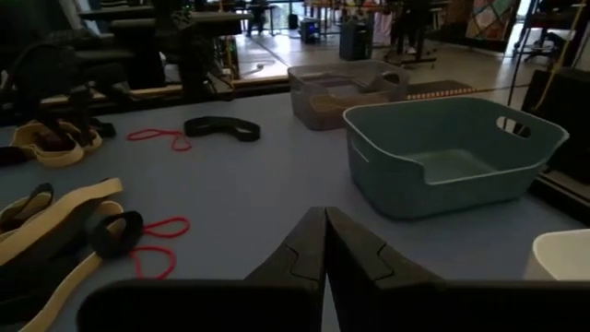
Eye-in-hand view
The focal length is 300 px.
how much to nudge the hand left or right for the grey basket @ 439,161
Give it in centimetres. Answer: 17.8 centimetres to the right.
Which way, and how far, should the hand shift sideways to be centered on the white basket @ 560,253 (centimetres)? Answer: 13.9 centimetres to the right.
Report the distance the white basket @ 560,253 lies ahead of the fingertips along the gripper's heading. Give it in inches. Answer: Approximately 1.9 inches.
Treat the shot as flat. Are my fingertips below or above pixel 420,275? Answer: Above.
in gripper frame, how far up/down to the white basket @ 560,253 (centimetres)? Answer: 5.0 centimetres down.
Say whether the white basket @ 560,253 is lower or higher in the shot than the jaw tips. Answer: Lower.
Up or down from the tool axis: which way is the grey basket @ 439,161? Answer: Down.
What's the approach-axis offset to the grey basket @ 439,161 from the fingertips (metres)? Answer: Approximately 0.283 metres.
